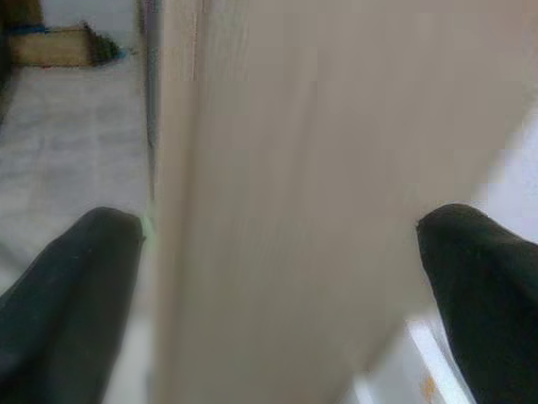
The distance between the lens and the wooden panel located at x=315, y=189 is 28.2cm.
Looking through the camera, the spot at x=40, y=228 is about 93.4cm away.
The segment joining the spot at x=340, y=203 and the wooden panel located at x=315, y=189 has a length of 2.6cm.
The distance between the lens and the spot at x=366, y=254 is 34.8cm.
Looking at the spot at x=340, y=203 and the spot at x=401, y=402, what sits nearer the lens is the spot at x=340, y=203.
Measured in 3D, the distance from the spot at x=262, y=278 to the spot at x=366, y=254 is 8.5cm.
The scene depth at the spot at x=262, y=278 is 33.8cm.
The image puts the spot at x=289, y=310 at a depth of 38.1cm.
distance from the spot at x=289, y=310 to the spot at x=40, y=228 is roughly 76.2cm
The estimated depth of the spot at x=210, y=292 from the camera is 33.5cm.
